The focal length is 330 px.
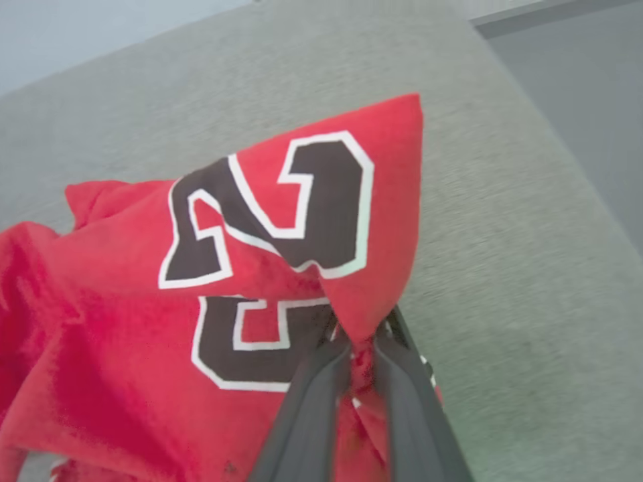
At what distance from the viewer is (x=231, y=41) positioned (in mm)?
324

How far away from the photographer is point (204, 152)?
24.9cm

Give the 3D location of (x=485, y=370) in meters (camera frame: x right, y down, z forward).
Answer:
(0.079, 0.062, 0.147)

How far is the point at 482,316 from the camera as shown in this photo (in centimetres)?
16.2

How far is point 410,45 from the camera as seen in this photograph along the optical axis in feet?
0.93

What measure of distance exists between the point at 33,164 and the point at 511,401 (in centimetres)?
36.0

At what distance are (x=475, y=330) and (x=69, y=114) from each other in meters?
0.36

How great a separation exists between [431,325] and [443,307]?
0.01 meters

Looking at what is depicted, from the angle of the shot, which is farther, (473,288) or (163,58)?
(163,58)

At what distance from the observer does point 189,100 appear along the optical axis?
283 mm

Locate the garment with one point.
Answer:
(97, 301)

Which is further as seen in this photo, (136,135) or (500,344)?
(136,135)

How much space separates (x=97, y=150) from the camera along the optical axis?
0.27 m

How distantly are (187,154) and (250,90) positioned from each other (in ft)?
0.25

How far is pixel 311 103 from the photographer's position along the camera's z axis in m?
0.26

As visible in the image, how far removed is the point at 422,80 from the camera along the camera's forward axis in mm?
258

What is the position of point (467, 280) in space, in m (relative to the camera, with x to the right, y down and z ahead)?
(0.081, 0.022, 0.176)
